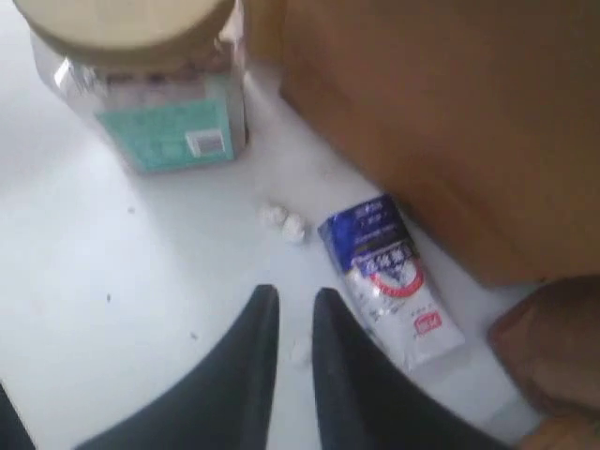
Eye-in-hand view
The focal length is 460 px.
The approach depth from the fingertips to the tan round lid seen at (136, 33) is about 3.5 inches.
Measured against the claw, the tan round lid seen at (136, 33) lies left.
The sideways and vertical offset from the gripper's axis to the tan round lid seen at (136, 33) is 2.4 inches left and 2.8 inches up.
